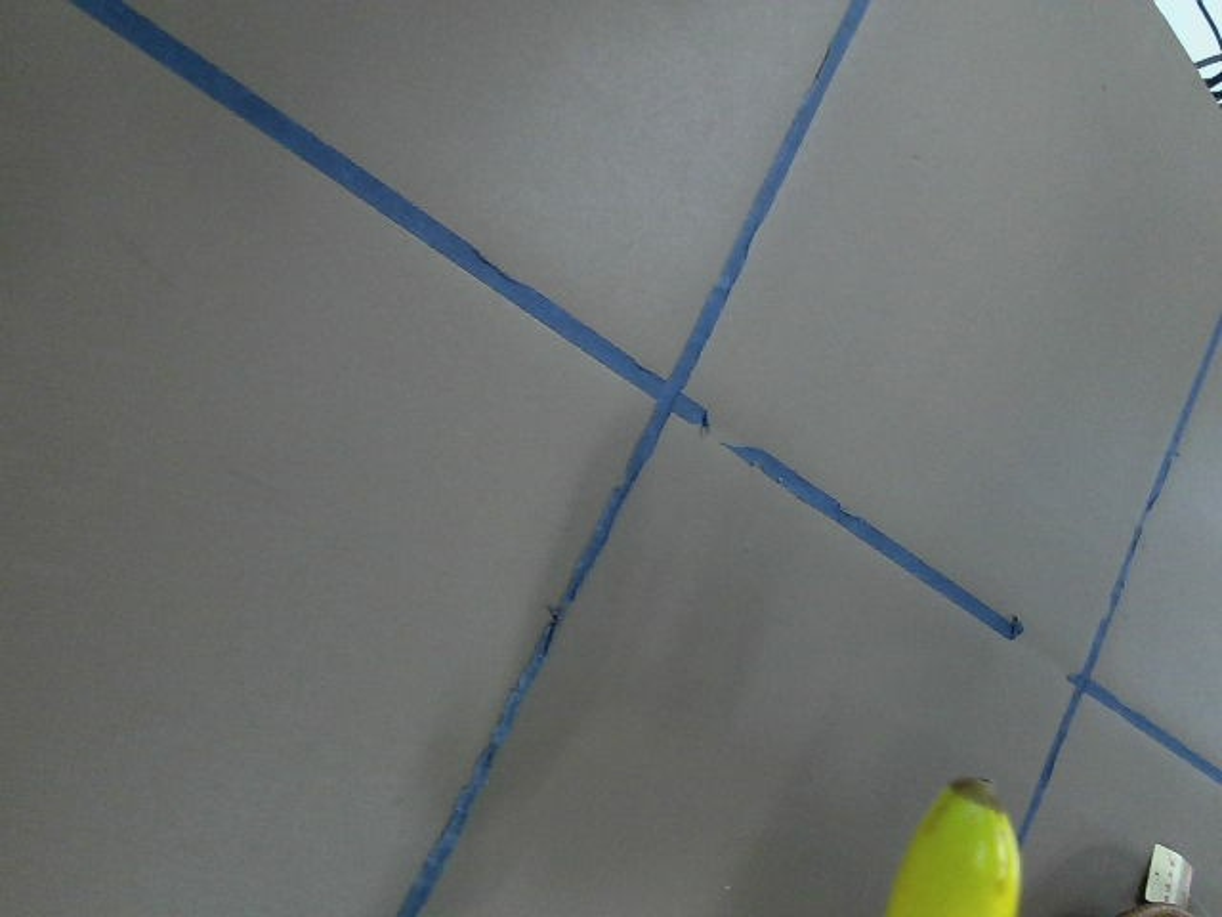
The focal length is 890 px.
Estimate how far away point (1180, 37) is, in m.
0.59
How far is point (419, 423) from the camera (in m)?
0.35
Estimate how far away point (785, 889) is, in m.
0.47
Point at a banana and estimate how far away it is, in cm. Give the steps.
Position in the image: (961, 870)
Opposite edges: (909, 847), (1016, 847)
Span in pixels = 1016 - 909 = 107 px
True span ≈ 4.0 cm
Distance from the camera = focal length · true span / span in pixels = 890 · 4.0 / 107 = 33.3 cm
